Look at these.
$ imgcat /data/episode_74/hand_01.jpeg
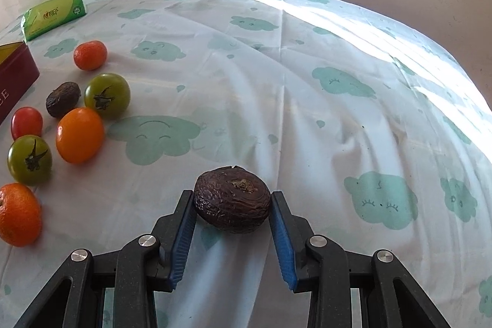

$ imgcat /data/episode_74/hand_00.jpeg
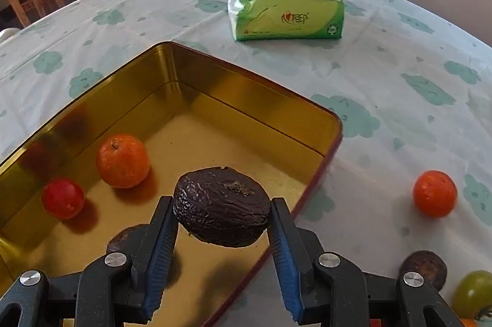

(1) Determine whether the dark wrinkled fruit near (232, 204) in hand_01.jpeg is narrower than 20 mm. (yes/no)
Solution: no
